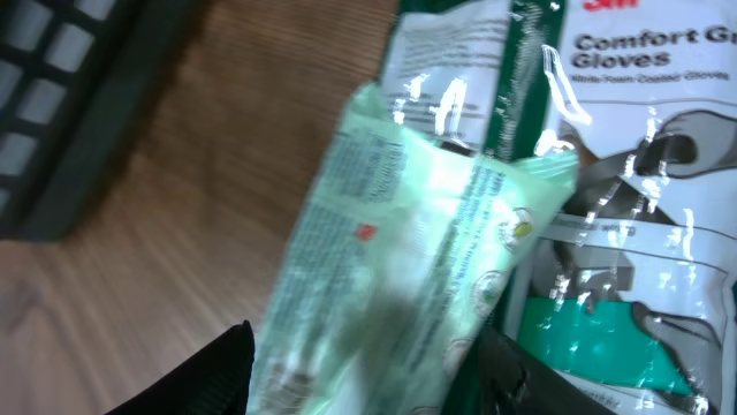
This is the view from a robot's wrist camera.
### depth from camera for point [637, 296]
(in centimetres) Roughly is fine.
10cm

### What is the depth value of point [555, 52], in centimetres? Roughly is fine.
13cm

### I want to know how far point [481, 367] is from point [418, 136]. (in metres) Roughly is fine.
0.07m

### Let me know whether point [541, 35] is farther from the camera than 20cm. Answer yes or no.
No

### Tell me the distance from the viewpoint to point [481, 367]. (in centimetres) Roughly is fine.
9cm

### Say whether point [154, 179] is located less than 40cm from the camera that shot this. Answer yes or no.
Yes

